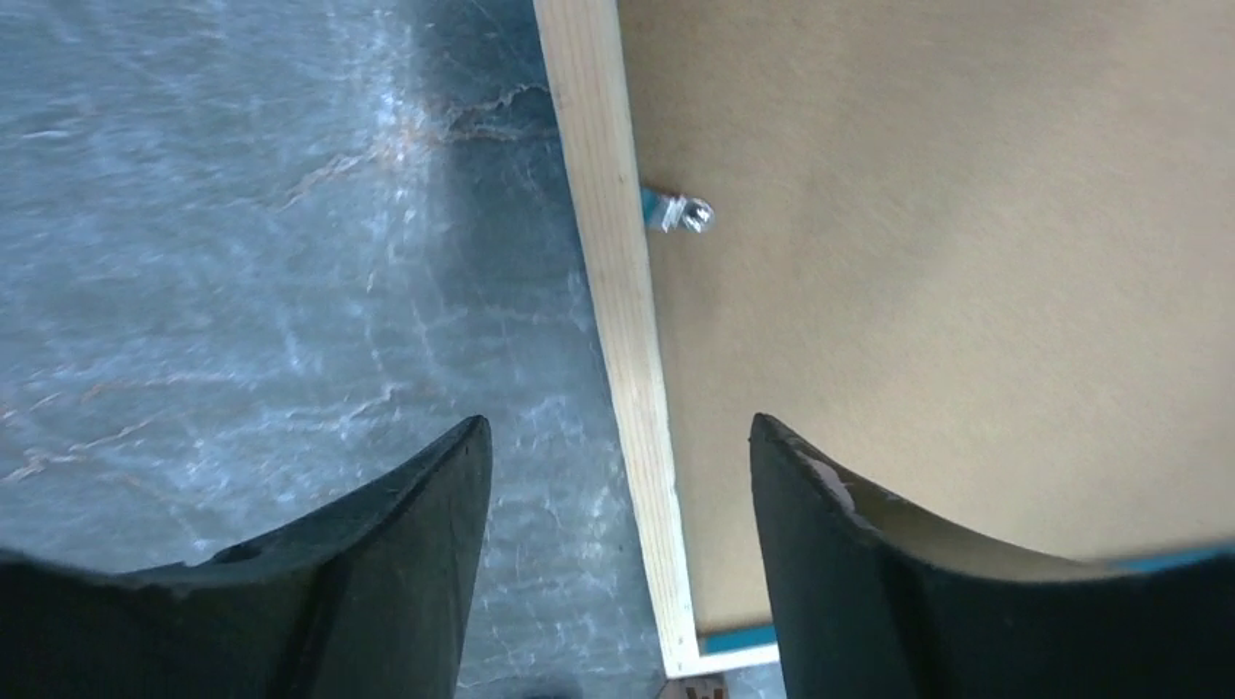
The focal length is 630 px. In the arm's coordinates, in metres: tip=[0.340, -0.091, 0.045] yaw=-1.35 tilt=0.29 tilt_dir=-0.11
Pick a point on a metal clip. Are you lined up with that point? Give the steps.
Metal clip: at (670, 210)
Where the gripper would land: (609, 360)
Error right in the picture ≈ 0.014 m
Error up in the picture ≈ 0.045 m
Picture right, in the arm's axes = (cos(yaw), sin(yaw)) = (cos(-1.35), sin(-1.35)) = (0.219, -0.976)
Picture up, in the arm's axes = (-sin(yaw), cos(yaw)) = (0.976, 0.219)
Move = error right * picture right + error up * picture up = 0.014 * (0.219, -0.976) + 0.045 * (0.976, 0.219) = (0.047, -0.004) m
Goal = tip + move = (0.340, -0.091) + (0.047, -0.004) = (0.387, -0.095) m
Distance to move = sqrt(0.047^2 + (-0.004)^2) = 0.047 m
Lined up (within 0.02 m)? 0.047 >= 0.02, so no
